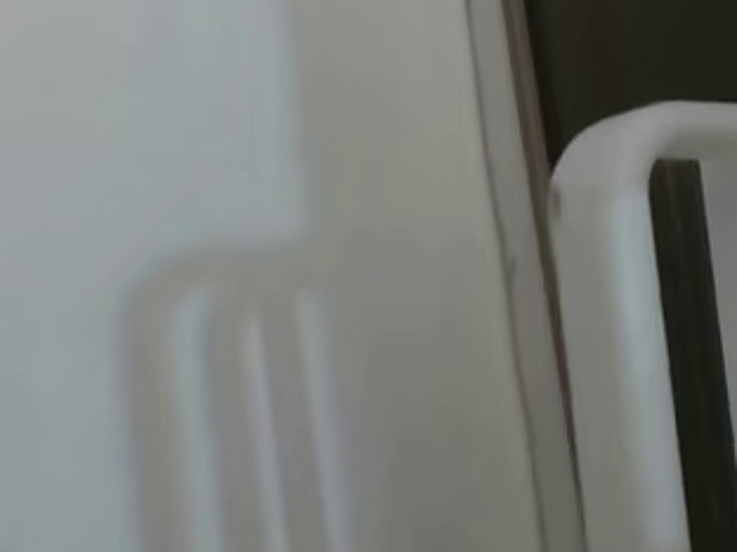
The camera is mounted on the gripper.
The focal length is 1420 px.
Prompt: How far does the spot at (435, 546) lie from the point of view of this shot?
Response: ~186 mm

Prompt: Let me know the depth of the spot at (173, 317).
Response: ~176 mm

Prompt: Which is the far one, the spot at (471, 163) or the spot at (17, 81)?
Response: the spot at (471, 163)

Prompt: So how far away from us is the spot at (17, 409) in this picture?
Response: ~165 mm

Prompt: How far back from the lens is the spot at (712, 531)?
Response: ~155 mm

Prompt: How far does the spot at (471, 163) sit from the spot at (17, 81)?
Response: ~63 mm

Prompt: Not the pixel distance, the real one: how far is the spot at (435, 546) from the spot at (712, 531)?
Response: ~43 mm

